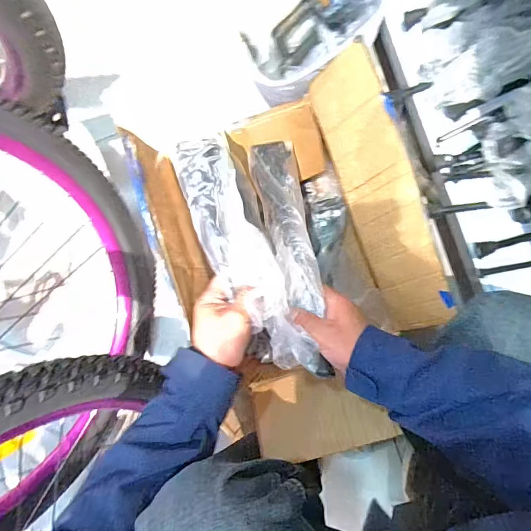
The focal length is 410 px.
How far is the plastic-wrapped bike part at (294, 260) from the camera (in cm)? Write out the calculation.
Opposite edges: (268, 143), (319, 376)
Real size ≈ 31.5 cm
Apparent size = √((319 - 268)² + (376 - 143)²) = 239 px
Distance from the camera = focal length × real size / apparent size = 410 × 31.5 / 239 = 54.0 cm
